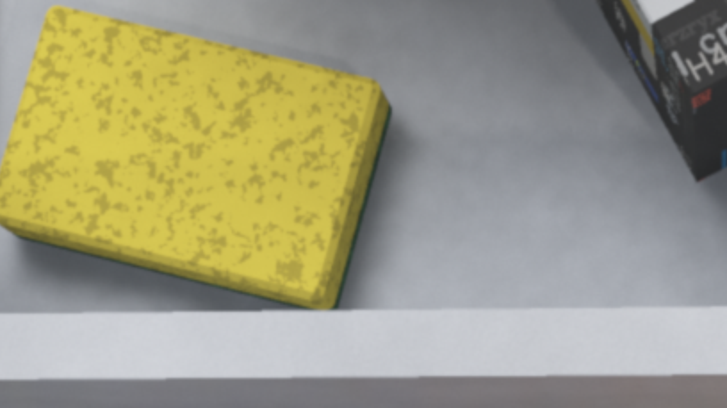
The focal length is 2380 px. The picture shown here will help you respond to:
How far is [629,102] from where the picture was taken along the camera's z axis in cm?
66.4

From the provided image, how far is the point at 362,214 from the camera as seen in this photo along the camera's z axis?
0.67 m

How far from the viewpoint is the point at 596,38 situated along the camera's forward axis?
0.67 m

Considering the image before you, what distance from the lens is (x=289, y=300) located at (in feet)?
2.14

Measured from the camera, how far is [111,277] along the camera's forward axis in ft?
2.22

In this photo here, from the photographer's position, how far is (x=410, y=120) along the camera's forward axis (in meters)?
0.67

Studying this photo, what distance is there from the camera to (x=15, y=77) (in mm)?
692
